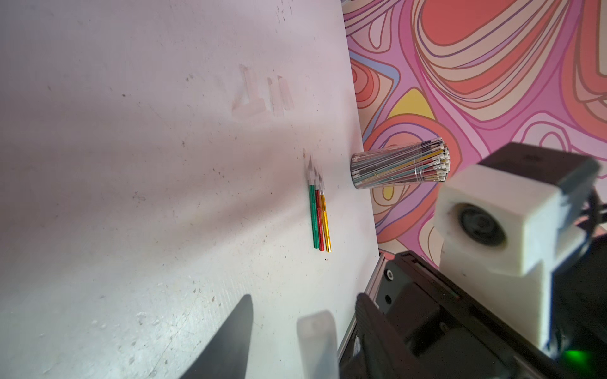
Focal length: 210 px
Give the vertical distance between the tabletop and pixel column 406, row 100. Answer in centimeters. around 11.6 cm
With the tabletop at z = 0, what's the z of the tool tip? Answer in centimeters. around 12.1 cm
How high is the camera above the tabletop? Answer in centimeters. around 17.8 cm
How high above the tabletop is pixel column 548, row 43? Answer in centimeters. around 37.7 cm
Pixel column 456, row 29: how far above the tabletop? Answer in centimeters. around 23.6 cm
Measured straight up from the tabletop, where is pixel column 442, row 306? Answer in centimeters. around 17.1 cm
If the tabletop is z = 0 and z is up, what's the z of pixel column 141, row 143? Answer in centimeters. around 0.0 cm
